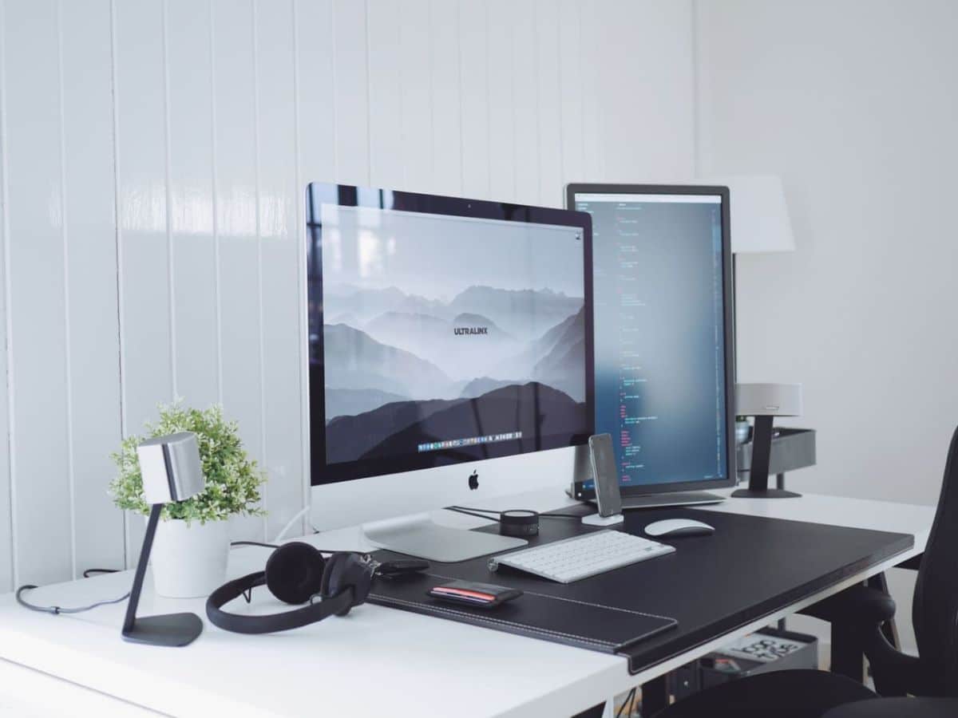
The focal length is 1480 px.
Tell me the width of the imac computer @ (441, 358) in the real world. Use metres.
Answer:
0.52 m
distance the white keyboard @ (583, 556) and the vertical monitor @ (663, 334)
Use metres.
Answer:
0.66 m
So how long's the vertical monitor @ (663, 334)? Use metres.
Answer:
0.53 m
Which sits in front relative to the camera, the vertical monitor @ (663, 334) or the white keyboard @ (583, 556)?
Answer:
the white keyboard
